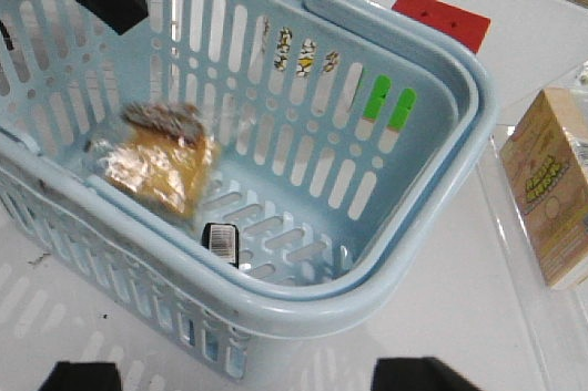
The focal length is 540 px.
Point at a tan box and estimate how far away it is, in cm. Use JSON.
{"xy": [547, 154], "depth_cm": 46.3}
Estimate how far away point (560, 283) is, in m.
0.448
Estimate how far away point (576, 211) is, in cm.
42.5
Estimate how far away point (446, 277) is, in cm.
46.4
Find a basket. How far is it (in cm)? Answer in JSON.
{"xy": [361, 111], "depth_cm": 38.0}
